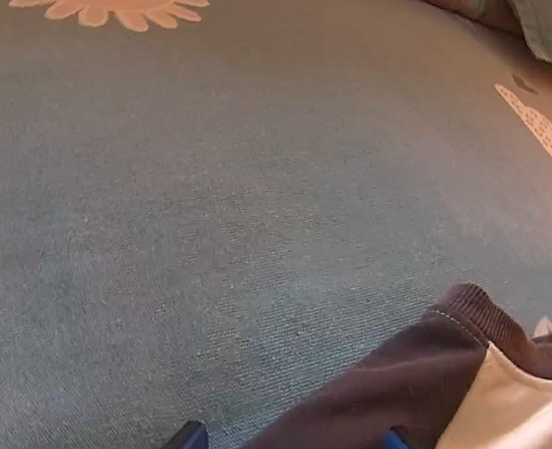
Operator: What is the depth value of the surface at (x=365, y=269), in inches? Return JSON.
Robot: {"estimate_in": 8.8}
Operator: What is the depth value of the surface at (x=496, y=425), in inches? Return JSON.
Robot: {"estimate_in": 6.9}
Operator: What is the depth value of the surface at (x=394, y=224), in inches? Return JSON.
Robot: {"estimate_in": 10.0}
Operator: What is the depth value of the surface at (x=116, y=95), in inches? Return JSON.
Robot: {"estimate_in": 9.6}
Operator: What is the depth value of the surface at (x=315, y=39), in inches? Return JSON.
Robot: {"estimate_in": 14.6}
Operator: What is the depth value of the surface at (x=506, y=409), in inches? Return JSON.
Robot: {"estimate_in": 7.1}
